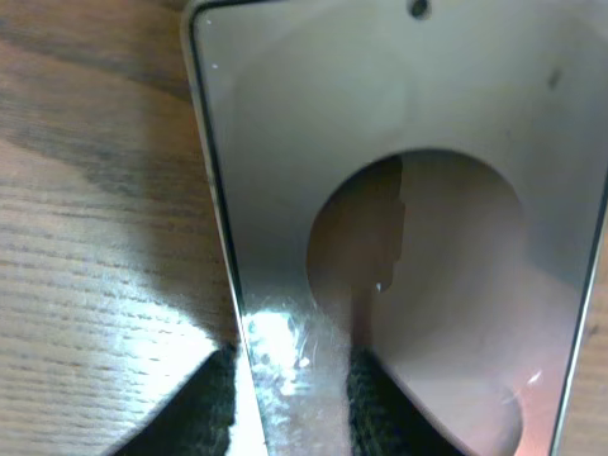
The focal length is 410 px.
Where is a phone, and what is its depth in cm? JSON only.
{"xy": [412, 119], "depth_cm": 7.4}
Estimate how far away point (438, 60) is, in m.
0.070
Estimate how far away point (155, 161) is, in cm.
8.2
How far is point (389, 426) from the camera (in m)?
0.065
